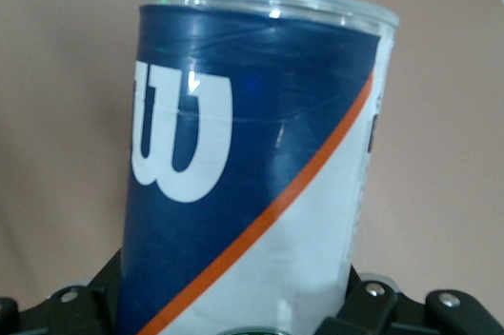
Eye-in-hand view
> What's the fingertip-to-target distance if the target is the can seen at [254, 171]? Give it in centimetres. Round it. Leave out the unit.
9
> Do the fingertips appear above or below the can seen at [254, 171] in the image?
below
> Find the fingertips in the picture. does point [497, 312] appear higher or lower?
lower
